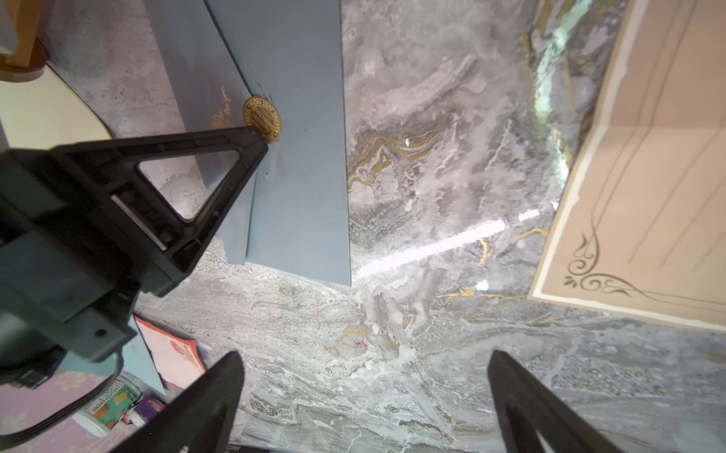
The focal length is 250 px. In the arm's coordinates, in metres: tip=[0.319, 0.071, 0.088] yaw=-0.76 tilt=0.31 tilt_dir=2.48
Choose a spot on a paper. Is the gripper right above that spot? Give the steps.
Paper: at (633, 258)
Going straight down, the gripper lands at: (402, 247)
Gap right in the picture ≈ 0.113 m
Gap up in the picture ≈ 0.016 m, after correcting for the viewing angle (in raw pixels, the point is below the landing spot)
Picture right, in the arm's axes = (cos(yaw), sin(yaw)) = (cos(-0.76), sin(-0.76)) = (0.725, -0.689)
Picture up, in the arm's axes = (-sin(yaw), cos(yaw)) = (0.689, 0.725)
Move = gap right * picture right + gap up * picture up = 0.113 * (0.725, -0.689) + 0.016 * (0.689, 0.725) = (0.093, -0.066) m
New position = tip + move = (0.319, 0.071) + (0.093, -0.066) = (0.412, 0.005) m
Length of the move = sqrt(0.093^2 + (-0.066)^2) = 0.114 m
Lined up (within 0.02 m)? 0.114 >= 0.02, so no
